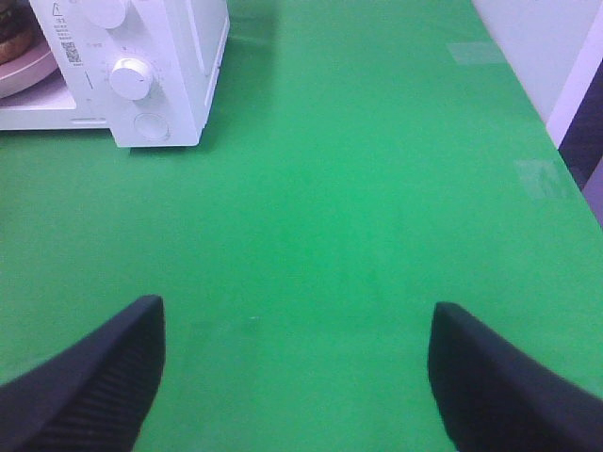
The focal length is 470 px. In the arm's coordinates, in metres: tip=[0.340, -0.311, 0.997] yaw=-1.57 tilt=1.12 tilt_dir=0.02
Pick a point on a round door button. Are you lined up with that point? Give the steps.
Round door button: pixel (130, 79)
Spot straight below the gripper: below the picture
Offset right in the picture ≈ -0.157 m
Offset up in the picture ≈ 0.330 m
Picture right, in the arm's axes = (cos(yaw), sin(yaw)) = (cos(-1.57), sin(-1.57)) = (0.001, -1.000)
Picture up, in the arm's axes = (-sin(yaw), cos(yaw)) = (1.000, 0.001)
Move = offset right * picture right + offset up * picture up = -0.157 * (0.001, -1.000) + 0.330 * (1.000, 0.001) = (0.330, 0.157) m
Target = tip + move = (0.340, -0.311) + (0.330, 0.157) = (0.670, -0.154) m
Distance to move = sqrt(0.330^2 + 0.157^2) = 0.365 m
Lined up (within 0.02 m)? 0.365 >= 0.02, so no
